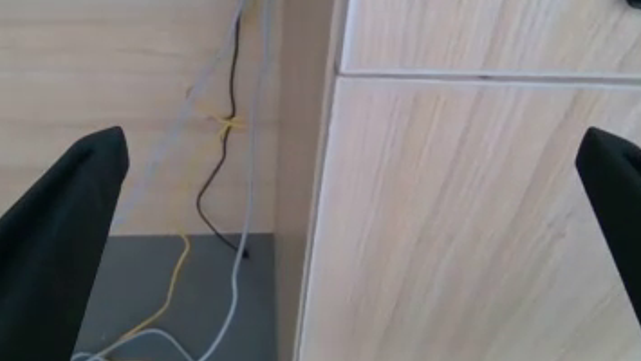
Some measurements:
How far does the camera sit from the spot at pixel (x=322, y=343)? about 62.6 centimeters
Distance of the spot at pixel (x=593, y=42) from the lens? about 36.8 centimeters
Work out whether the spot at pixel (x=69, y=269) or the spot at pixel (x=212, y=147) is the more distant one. the spot at pixel (x=212, y=147)
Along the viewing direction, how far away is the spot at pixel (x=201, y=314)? about 115.2 centimeters
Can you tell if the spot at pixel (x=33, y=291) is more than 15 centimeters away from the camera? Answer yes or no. no
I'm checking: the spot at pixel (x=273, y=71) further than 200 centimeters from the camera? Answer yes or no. no
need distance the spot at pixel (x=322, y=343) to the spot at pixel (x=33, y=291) about 56.0 centimeters
